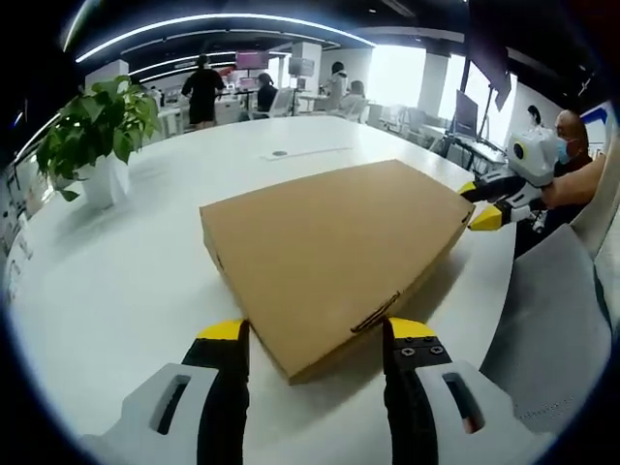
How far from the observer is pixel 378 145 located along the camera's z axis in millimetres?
706

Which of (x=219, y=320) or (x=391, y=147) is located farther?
(x=391, y=147)

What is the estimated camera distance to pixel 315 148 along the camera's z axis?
1.918 ft

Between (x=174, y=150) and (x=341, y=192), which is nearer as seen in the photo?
(x=341, y=192)

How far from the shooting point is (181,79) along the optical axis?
12.524 ft

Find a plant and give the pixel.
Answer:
[97, 136]

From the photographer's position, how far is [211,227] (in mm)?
138

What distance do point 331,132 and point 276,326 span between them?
0.845 m

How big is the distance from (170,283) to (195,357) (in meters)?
0.181

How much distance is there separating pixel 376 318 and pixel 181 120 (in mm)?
3225

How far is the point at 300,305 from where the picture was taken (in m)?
0.098

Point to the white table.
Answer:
[116,281]

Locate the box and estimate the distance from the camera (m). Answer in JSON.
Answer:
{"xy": [334, 260], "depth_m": 0.123}

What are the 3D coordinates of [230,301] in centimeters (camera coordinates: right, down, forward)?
(-9.2, 7.4, 19.2)

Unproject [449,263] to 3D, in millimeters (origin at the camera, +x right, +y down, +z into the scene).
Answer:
(199, 50, 261)

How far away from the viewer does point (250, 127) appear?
0.797 meters

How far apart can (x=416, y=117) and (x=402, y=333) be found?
416.0 cm

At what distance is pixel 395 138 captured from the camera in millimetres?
886

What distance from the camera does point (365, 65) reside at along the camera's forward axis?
4.391 m

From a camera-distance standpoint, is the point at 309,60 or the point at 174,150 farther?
the point at 309,60
